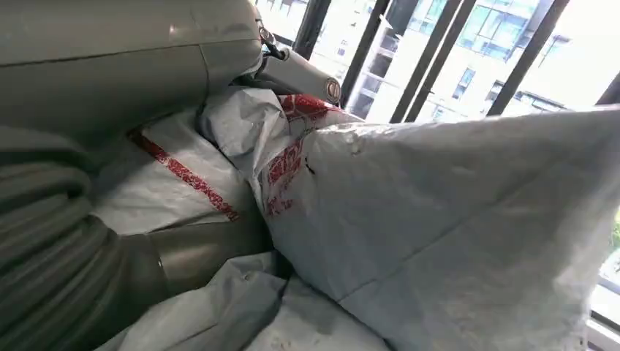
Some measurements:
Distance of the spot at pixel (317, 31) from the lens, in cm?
The depth is 319.6 centimetres.
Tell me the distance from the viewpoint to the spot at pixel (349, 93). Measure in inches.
123.8 inches from the camera.
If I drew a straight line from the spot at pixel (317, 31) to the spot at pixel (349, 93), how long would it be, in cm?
Close to 73.5 centimetres.
